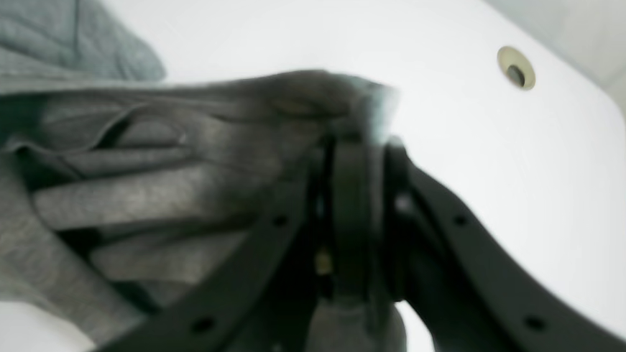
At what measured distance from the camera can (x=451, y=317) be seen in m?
0.07

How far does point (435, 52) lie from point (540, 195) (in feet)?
0.65

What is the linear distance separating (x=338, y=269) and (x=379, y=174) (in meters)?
0.03

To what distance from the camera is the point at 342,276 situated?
9.7cm

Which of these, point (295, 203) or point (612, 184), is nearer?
point (295, 203)

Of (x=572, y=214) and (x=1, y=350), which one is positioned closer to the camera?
(x=1, y=350)

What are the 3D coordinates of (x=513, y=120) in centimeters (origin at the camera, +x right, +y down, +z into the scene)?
(23.5, -6.5, 43.4)

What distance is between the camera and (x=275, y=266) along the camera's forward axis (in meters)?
0.07

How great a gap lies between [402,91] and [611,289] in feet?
1.08

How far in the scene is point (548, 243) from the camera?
38.9 centimetres

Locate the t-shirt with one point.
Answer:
(126,162)

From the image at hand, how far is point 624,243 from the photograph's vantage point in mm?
433

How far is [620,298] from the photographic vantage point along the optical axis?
15.78 inches

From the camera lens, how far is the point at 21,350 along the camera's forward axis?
22.9 cm

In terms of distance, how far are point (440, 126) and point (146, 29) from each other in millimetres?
269

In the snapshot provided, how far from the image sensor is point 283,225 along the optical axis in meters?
0.09

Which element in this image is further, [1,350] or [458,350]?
[1,350]

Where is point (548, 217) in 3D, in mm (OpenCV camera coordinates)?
(259, 46, 401)
